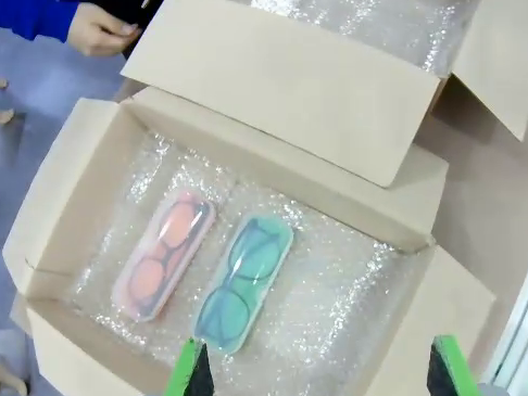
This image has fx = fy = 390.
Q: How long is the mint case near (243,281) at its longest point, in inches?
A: 6.2 inches
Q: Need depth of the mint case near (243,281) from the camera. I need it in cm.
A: 40.7 centimeters
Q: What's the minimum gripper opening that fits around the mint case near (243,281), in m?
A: 0.056 meters
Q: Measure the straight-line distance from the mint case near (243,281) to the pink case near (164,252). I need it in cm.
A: 11.6 centimeters
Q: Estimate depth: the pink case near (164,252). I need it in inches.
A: 17.8 inches
